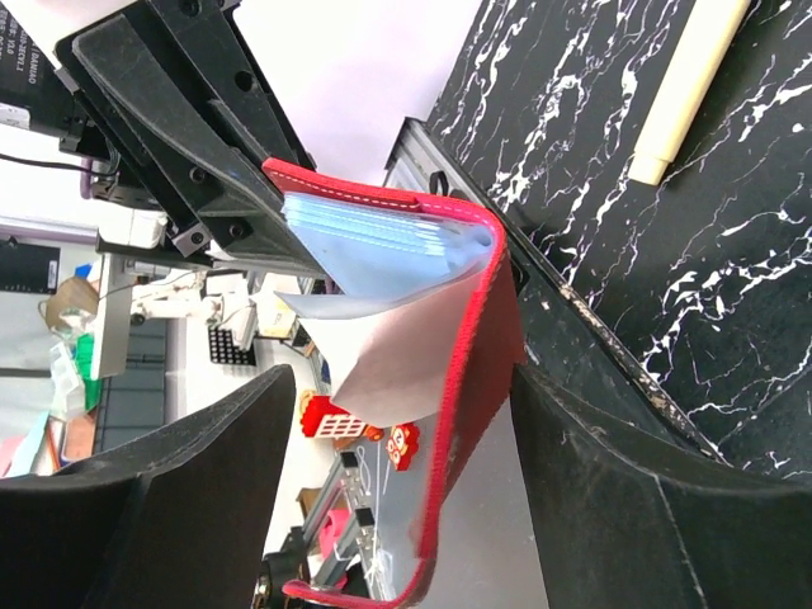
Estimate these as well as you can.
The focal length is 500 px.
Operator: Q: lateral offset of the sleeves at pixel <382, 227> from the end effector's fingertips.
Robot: It comes to 0.5 cm to the left.
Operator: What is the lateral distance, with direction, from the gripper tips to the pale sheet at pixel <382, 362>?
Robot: Best guess: 0.5 cm to the left.
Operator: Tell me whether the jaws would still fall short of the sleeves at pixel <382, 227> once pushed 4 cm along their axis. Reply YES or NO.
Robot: NO
